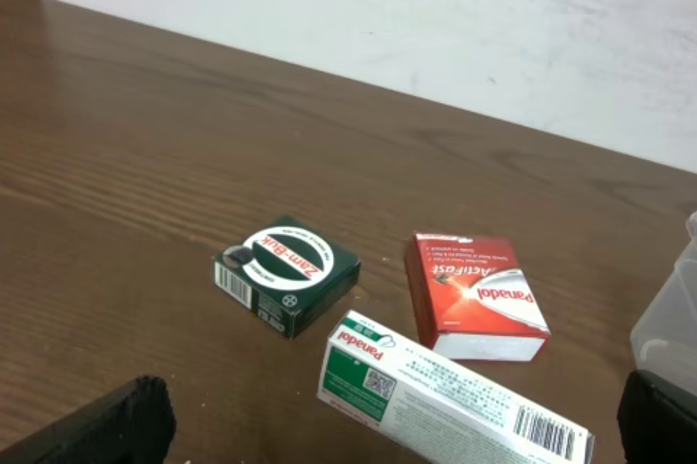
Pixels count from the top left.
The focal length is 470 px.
<question>Pushing it toward the image centre, which direction does the red box near x=479, y=317 go: left or right?</question>
<answer>Left</answer>
<question>If something struck the red box near x=479, y=317 on its right as seen in the photo, would the red box near x=479, y=317 move toward the edge or the middle of the frame?</question>
<answer>The middle</answer>
